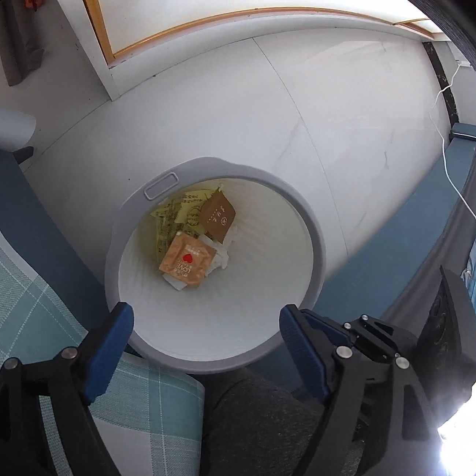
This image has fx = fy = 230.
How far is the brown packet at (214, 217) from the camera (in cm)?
35.0
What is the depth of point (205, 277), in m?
0.36
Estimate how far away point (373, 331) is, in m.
0.15
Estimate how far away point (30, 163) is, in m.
0.28
